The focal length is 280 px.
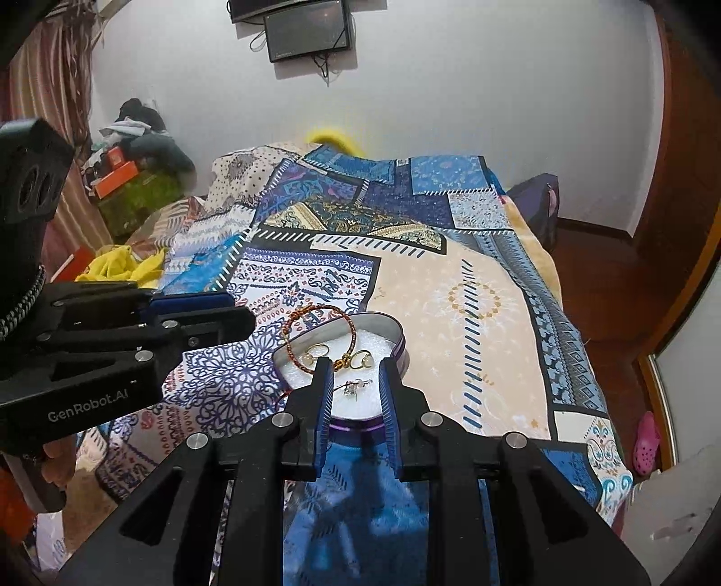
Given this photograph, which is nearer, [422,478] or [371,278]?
[422,478]

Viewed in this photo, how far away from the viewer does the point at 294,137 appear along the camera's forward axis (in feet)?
4.19

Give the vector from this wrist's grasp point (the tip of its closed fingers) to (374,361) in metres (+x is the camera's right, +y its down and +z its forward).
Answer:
(0.016, 0.009, 0.071)

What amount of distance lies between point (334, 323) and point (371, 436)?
97mm

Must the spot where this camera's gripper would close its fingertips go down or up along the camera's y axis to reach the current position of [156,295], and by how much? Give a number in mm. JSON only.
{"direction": "up", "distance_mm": 38}

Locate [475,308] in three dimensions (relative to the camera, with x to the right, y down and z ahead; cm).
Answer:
(11.8, 0.9, 24.5)

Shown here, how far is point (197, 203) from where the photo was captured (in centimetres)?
92.6

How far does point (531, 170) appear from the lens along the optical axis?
1158mm

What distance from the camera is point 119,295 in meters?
0.11

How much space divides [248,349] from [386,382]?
0.586 ft

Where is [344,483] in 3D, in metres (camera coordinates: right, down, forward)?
(-0.004, 0.116, 0.147)

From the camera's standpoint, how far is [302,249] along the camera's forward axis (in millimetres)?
325

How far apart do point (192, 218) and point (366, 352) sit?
99.1cm

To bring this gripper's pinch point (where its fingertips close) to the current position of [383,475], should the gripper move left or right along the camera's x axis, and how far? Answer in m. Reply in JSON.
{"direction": "right", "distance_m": 0.019}

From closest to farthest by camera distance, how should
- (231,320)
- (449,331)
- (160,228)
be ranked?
(231,320)
(449,331)
(160,228)

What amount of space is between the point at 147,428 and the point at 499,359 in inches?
11.25

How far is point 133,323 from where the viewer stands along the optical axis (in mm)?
117

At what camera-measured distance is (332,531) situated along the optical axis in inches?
4.82

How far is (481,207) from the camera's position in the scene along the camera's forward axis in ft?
1.76

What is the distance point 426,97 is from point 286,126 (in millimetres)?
727

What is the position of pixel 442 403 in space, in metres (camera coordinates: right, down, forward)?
(0.065, 0.074, 0.180)

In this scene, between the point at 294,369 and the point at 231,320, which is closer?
the point at 231,320

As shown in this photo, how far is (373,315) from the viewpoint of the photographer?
22.3cm

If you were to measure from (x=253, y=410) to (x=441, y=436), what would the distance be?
0.566 ft

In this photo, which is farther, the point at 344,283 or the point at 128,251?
the point at 128,251

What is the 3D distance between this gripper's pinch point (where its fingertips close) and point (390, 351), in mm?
81

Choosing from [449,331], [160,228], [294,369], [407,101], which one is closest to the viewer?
[294,369]
